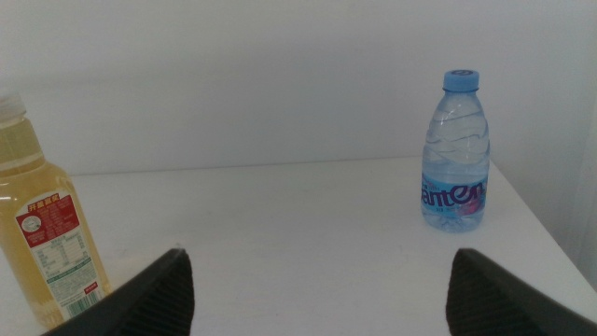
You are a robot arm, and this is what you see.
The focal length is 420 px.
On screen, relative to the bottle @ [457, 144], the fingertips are lower.
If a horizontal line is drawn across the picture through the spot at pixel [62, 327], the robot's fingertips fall above it.
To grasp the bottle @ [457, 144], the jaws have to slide right.
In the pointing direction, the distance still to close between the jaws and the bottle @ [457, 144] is 300 millimetres.
